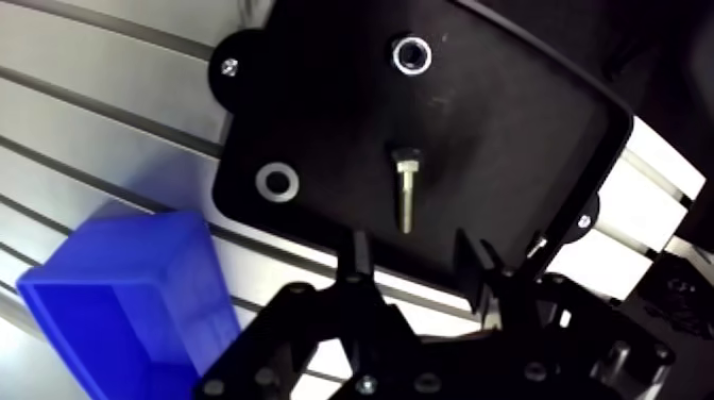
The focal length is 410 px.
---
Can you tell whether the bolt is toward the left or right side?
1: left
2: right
1
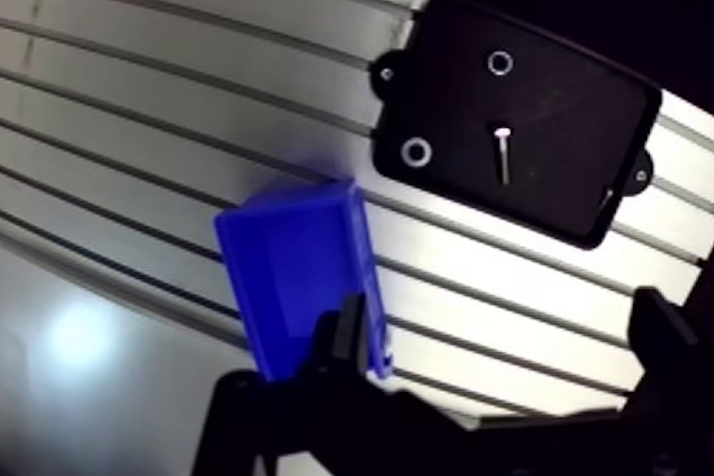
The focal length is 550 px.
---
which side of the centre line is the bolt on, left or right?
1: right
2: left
1
